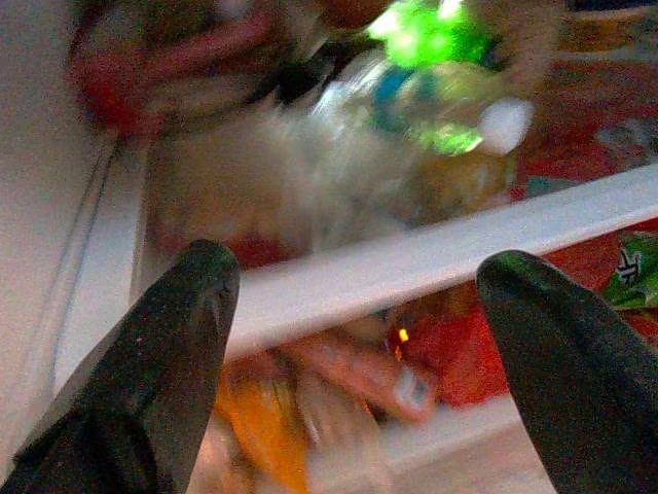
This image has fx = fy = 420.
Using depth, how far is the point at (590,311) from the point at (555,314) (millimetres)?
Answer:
It comes to 5 millimetres.
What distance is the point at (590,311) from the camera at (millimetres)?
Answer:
About 71 millimetres from the camera.
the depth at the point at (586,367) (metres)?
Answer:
I'd say 0.06 metres.
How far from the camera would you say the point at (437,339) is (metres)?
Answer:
I'd say 0.36 metres.
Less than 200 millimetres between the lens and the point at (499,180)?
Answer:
no
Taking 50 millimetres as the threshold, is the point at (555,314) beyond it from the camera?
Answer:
yes
